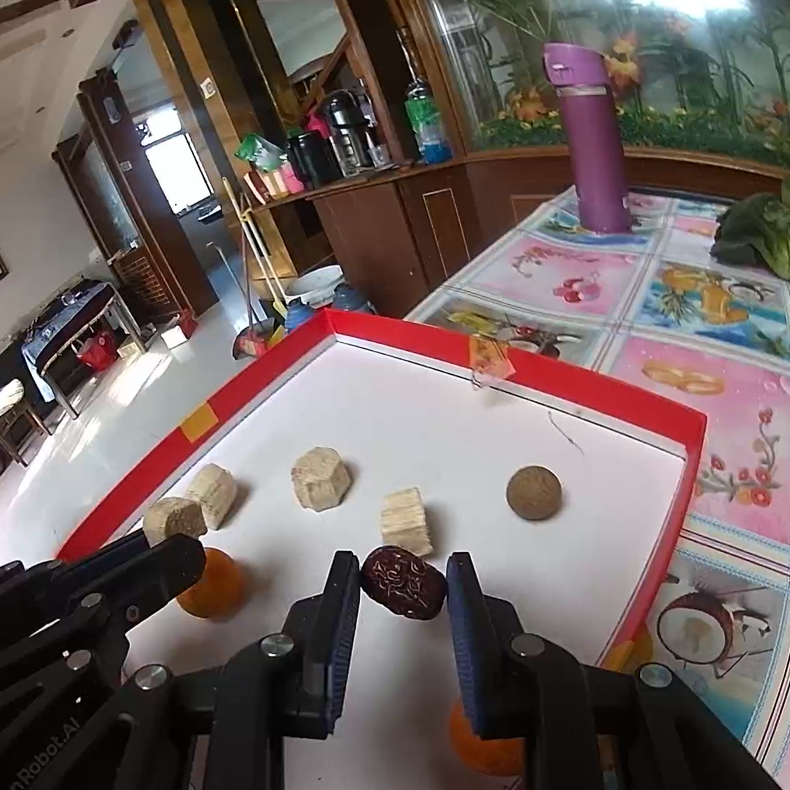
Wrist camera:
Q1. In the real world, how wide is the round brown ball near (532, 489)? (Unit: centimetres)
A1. 2.2 cm

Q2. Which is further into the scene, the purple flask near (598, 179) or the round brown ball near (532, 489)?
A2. the purple flask

